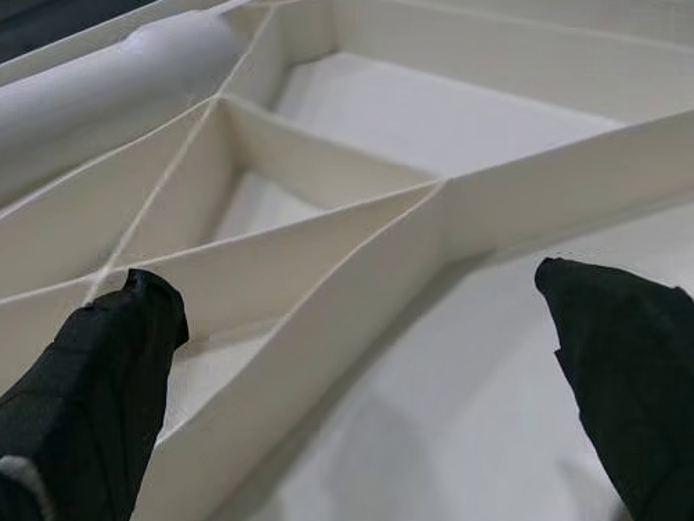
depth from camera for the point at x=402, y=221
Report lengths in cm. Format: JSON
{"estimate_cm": 15.7}
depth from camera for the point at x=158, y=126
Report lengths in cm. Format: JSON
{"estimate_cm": 22.0}
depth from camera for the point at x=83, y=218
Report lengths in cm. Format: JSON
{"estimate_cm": 19.0}
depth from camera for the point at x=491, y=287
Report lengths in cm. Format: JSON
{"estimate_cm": 16.9}
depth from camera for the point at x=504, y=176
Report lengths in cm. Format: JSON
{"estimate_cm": 17.0}
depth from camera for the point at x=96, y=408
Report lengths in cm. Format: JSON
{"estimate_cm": 6.7}
